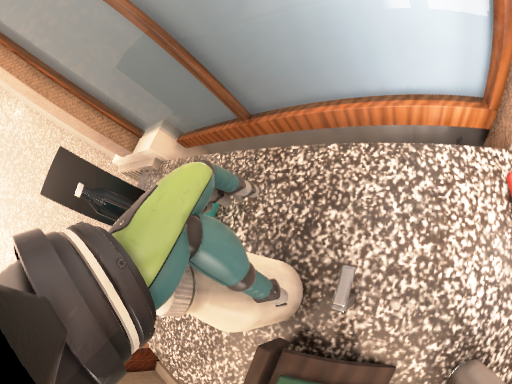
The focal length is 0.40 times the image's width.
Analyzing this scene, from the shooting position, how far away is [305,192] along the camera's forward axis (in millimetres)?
300

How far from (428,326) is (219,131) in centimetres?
57.9

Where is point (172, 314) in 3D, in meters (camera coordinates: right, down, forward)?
(-0.061, 0.090, 0.122)

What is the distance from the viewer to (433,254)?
16.4 cm

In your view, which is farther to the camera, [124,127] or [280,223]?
[124,127]

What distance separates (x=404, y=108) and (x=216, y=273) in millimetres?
355

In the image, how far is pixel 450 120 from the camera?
218 millimetres

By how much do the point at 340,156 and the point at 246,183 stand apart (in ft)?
0.570

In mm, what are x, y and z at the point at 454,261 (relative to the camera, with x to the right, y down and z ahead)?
(226, 79, 144)

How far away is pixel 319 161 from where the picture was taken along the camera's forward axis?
307 mm

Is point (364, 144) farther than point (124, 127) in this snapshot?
No

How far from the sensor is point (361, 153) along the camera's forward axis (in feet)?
0.885

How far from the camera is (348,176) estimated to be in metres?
0.269

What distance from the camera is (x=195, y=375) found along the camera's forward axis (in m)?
0.260

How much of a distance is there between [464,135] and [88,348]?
0.565 metres

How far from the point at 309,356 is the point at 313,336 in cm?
4.5

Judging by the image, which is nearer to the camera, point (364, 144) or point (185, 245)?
point (185, 245)

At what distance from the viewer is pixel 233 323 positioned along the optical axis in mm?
154

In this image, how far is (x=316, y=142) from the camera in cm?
51.9

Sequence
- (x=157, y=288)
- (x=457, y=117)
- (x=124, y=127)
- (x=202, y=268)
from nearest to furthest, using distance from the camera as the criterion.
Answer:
(x=157, y=288) < (x=202, y=268) < (x=457, y=117) < (x=124, y=127)

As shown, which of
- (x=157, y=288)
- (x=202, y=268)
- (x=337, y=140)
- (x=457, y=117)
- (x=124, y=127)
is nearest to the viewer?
(x=157, y=288)

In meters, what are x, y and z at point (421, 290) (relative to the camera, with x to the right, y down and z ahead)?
(0.186, 0.111, 0.157)
